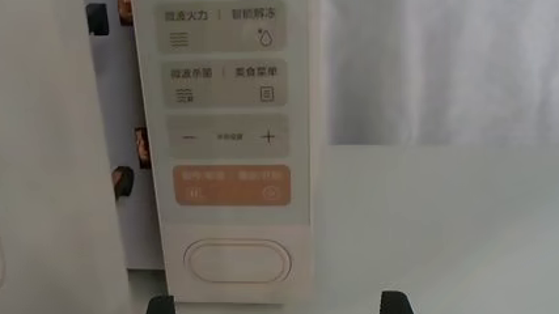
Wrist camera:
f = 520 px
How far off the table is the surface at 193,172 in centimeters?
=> about 9.6 cm
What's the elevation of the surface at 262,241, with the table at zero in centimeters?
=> about 5.6 cm
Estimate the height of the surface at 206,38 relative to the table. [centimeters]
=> about 16.3 cm
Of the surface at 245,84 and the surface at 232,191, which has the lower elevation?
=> the surface at 232,191
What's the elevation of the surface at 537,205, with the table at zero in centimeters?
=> about 0.0 cm
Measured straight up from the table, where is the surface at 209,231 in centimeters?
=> about 6.1 cm
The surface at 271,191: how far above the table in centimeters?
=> about 8.5 cm
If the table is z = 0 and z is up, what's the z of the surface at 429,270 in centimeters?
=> about 0.0 cm
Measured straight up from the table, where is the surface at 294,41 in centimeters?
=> about 16.1 cm
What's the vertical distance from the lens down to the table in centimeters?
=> about 21.3 cm
